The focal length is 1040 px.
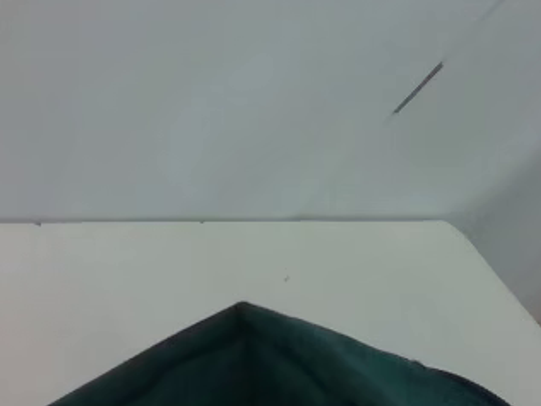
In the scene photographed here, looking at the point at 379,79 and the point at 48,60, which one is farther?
the point at 379,79

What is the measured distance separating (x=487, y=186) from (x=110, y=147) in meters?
0.49

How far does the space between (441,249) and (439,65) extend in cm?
27.4

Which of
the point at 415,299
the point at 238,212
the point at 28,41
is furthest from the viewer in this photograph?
the point at 415,299

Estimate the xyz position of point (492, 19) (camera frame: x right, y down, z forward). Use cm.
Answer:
(13.0, -10.8, 61.1)

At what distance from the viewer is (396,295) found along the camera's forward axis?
0.74 m

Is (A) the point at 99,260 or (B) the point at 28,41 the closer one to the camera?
(B) the point at 28,41

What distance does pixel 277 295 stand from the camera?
24.61 inches

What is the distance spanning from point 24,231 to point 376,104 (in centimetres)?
22.9

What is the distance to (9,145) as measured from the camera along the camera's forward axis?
44.4 centimetres

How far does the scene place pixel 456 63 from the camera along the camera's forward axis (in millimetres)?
635

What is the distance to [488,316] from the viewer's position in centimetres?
83.4

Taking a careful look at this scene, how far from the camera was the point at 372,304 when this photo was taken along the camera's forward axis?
0.70 m

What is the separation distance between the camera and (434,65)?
619 mm

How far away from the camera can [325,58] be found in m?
0.53

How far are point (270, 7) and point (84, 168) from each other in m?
0.12

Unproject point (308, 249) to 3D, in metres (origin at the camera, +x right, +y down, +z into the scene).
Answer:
(0.025, 0.032, 0.696)

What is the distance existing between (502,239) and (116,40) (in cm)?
73.7

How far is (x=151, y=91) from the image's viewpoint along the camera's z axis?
469 mm

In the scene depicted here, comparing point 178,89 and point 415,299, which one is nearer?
point 178,89

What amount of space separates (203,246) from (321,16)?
0.17 metres

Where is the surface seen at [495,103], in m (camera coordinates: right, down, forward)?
(0.159, -0.071, 0.733)

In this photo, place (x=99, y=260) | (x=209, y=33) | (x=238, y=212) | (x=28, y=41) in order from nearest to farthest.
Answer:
1. (x=28, y=41)
2. (x=209, y=33)
3. (x=99, y=260)
4. (x=238, y=212)
